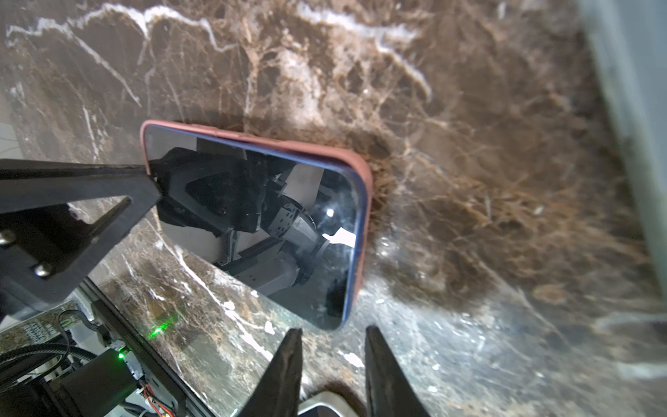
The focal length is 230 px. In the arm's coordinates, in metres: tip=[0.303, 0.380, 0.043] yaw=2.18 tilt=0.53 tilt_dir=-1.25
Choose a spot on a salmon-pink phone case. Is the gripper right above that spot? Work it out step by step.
Salmon-pink phone case: at (299, 152)
Where the gripper would land: (345, 317)
Error right in the image ≈ -0.024 m
Error up in the image ≈ 0.067 m
Image right, in the arm's axes = (cos(yaw), sin(yaw)) = (cos(2.18), sin(2.18)) = (-0.572, 0.820)
Image up, in the arm's axes = (-sin(yaw), cos(yaw)) = (-0.820, -0.572)
Move = error right × image right + error up × image up = -0.024 × (-0.572, 0.820) + 0.067 × (-0.820, -0.572) = (-0.041, -0.058) m
New position = tip + move = (0.303, 0.380) + (-0.041, -0.058) = (0.262, 0.322) m
Length of the move = √((-0.041)² + (-0.058)²) = 0.071 m
Lined up (within 0.02 m)? 0.071 ≥ 0.02, so no
